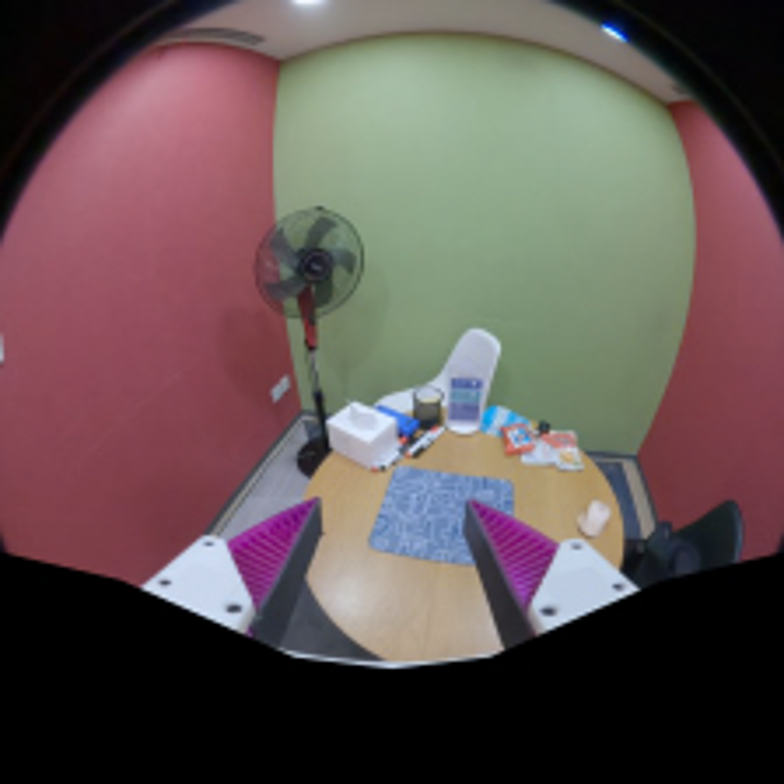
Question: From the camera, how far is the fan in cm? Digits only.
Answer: 103.0

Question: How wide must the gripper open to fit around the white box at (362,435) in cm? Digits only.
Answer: 18.3

